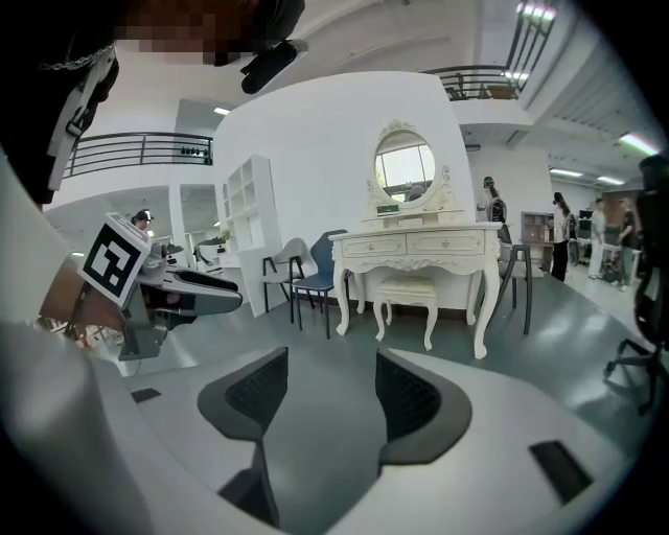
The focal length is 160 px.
Input: Camera-to-point at [328, 243] range?
Output: 43.2 inches
Input: Locate a cream stool with one point.
Output: [408, 294]
Input: Point to an ornate cream dressing table.
Output: [418, 250]
Input: Depth reading at the point at [343, 157]?
Output: 35.3 inches
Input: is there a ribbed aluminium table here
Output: no
